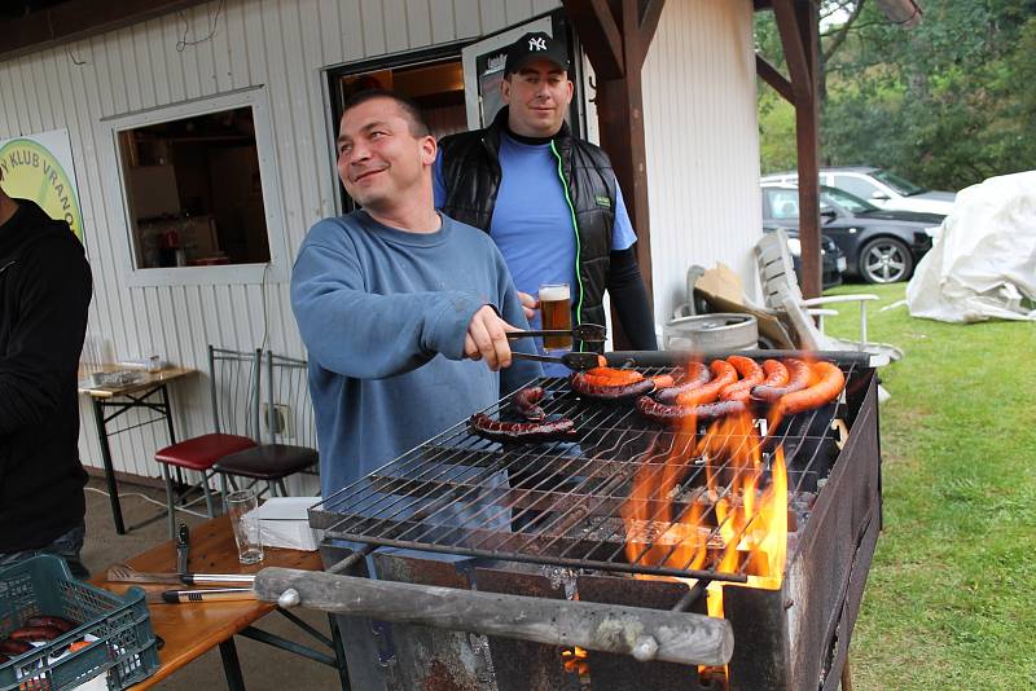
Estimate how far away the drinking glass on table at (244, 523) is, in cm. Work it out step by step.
Endpoints: (239, 490), (250, 565)
Physical size ≈ 27.8 cm
Apparent size = sqrt((250 - 239)^2 + (565 - 490)^2) = 76 px
Focal length ≈ 840 px
Distance from the camera = focal length * physical size / apparent size = 840 * 27.8 / 76 = 307.3 cm
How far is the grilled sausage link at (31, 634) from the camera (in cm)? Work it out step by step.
Endpoints: (9, 634), (60, 634)
Physical size ≈ 14.0 cm
Apparent size = 60 - 9 = 51 px
Distance from the camera = focal length * physical size / apparent size = 840 * 14.0 / 51 = 230.6 cm
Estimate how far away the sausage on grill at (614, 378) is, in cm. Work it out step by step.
Endpoints: (584, 376), (643, 377)
Physical size ≈ 18.4 cm
Apparent size = sqrt((643 - 584)^2 + (377 - 376)^2) = 59 px
Distance from the camera = focal length * physical size / apparent size = 840 * 18.4 / 59 = 262.0 cm
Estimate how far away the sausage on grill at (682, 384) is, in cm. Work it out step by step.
Endpoints: (654, 398), (706, 365)
Physical size ≈ 18.3 cm
Apparent size = sqrt((706 - 654)^2 + (398 - 365)^2) = 62 px
Distance from the camera = focal length * physical size / apparent size = 840 * 18.3 / 62 = 247.9 cm
